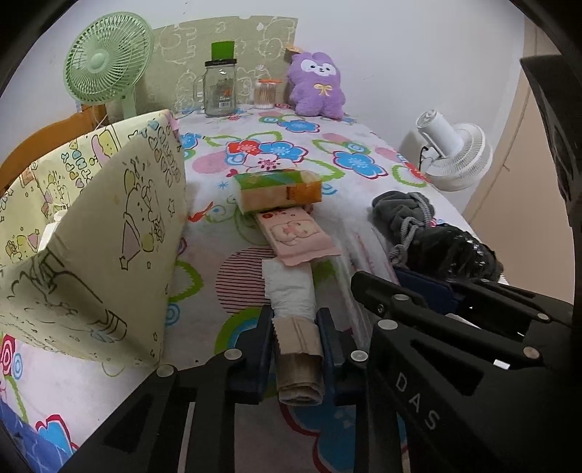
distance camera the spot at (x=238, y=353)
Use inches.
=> 3.0 in
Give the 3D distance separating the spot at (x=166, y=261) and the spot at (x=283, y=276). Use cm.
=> 7.6 cm
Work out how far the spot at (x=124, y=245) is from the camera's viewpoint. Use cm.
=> 7.6 cm
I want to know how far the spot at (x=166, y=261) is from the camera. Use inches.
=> 5.0 in
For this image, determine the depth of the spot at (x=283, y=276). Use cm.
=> 13.2 cm
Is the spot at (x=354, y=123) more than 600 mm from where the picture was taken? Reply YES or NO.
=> NO
